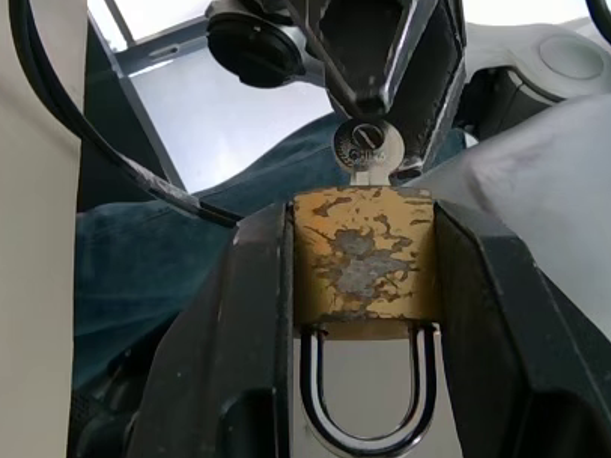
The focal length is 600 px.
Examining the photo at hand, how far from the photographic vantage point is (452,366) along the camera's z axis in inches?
3.45

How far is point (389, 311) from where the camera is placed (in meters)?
0.09

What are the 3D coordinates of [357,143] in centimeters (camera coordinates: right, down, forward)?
(1.0, -1.6, 11.0)

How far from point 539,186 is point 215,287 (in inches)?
7.84

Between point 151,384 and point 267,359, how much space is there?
13mm

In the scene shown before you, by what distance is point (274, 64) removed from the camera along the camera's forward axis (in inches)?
12.10

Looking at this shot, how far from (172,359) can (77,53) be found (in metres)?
0.31

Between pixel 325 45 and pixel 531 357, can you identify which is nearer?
pixel 531 357

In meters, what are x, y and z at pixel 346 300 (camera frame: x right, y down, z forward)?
(0.006, 0.011, 0.094)

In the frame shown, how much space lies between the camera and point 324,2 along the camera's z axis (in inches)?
3.96

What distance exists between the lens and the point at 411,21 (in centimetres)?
9.7

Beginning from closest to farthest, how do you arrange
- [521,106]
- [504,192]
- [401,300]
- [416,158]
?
[401,300], [416,158], [504,192], [521,106]

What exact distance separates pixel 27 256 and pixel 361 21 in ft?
0.55

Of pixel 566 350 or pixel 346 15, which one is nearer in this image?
pixel 566 350

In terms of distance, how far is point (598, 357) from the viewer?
0.219 feet

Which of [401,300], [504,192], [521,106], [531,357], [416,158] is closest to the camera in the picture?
[531,357]

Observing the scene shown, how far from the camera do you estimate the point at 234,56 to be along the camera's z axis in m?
0.30

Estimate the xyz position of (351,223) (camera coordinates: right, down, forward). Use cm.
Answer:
(0.7, -0.1, 9.8)

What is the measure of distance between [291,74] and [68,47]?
12.3 centimetres

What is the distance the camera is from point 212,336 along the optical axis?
0.07 metres

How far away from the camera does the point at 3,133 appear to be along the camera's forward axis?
22.6 cm

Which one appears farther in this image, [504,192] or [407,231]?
[504,192]

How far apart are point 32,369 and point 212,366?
16.0cm
